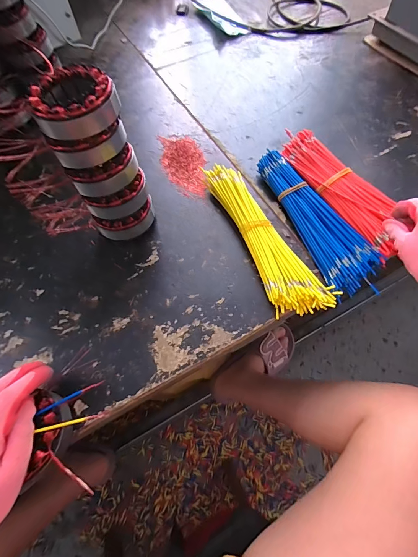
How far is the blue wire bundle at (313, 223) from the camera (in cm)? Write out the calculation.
Opposite edges: (260, 174), (377, 291)
Physical size ≈ 23.9 cm
Apparent size = √((377 - 260)² + (291 - 174)²) = 165 px
Focal length ≈ 300 px
Distance = focal length · physical size / apparent size = 300 · 23.9 / 165 = 43.5 cm
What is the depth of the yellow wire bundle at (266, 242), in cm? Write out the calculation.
Opposite edges: (203, 168), (322, 310)
Physical size ≈ 26.2 cm
Apparent size = √((322 - 203)² + (310 - 168)²) = 185 px
Distance = focal length · physical size / apparent size = 300 · 26.2 / 185 = 42.5 cm
